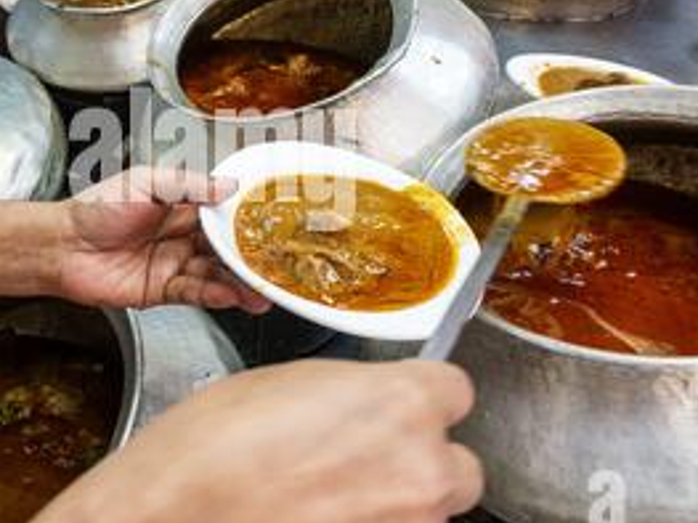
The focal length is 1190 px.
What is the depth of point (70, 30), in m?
1.29
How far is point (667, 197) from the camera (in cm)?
100.3
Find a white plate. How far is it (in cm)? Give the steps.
Pixel: (346, 168)
Edge pixels: (218, 168), (447, 306)
Span in the image = √((447 - 218)² + (306 - 168)²) = 267 px
Actual span ≈ 21.0 cm
Distance from the camera = focal length × actual span / span in the image = 1190 × 21.0 / 267 = 93.6 cm
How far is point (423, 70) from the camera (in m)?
1.02
